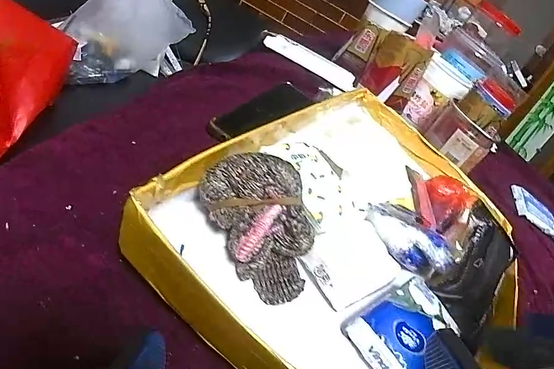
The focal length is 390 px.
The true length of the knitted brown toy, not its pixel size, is 8cm.
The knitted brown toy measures 5cm across.
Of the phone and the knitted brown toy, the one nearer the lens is the knitted brown toy.
